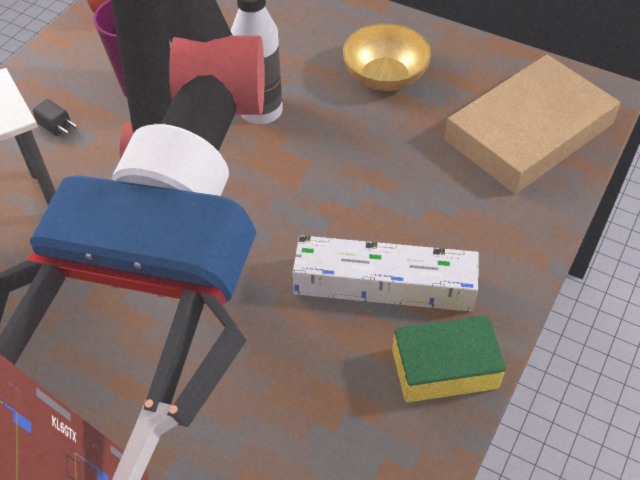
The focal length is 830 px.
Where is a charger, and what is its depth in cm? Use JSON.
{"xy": [52, 117], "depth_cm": 95.0}
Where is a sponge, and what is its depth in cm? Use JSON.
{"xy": [447, 358], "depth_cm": 74.2}
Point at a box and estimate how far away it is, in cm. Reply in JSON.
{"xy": [531, 122], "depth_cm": 92.6}
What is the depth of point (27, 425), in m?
0.401
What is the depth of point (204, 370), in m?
0.456
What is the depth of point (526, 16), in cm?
138.1
